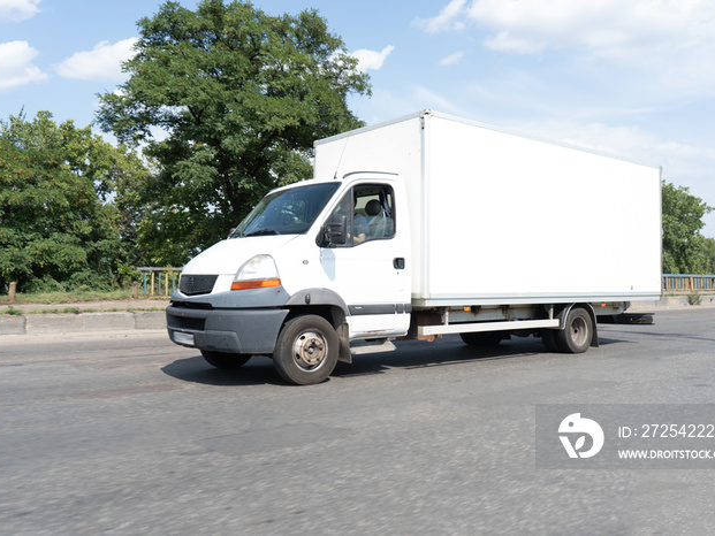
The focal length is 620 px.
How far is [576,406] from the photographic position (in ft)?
19.8

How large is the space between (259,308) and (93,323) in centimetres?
785

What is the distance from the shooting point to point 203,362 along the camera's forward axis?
28.5 feet

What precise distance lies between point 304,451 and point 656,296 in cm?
958

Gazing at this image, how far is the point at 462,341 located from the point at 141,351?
6.20 meters

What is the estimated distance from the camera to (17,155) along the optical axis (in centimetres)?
2452

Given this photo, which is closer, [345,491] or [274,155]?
[345,491]

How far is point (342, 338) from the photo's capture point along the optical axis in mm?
7194

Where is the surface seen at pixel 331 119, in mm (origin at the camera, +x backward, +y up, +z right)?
(-27993, 6746, -1201)

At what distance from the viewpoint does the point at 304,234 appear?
23.0 feet

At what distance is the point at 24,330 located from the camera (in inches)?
475

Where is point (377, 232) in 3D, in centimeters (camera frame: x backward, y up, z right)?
(-763, 43, 24)

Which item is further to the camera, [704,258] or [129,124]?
[704,258]

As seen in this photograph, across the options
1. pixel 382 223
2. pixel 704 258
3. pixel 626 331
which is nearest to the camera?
pixel 382 223

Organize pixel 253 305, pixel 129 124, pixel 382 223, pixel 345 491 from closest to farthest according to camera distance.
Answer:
pixel 345 491 < pixel 253 305 < pixel 382 223 < pixel 129 124

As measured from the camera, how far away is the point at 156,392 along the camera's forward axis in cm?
651

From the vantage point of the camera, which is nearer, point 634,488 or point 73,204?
point 634,488

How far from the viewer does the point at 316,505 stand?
340 centimetres

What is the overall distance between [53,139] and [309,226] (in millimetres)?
32992

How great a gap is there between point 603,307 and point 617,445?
6769mm

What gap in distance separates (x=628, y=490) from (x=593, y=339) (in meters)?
7.45

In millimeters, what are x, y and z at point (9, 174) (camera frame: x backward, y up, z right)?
(-23709, 3608, -13372)

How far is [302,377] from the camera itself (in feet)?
22.5
